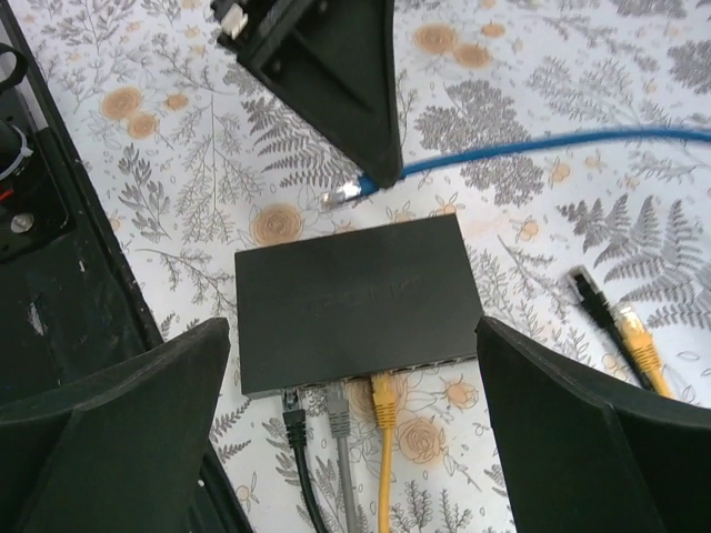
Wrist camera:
Nudging the yellow plug seen at (638,339) sideways with fingers on its left side in the camera's view: away from the gripper or toward the gripper? Answer: away from the gripper
The yellow plug seen at (638,339) lands on which side, right or left, if the image is flipped top-to-bottom? Answer: right
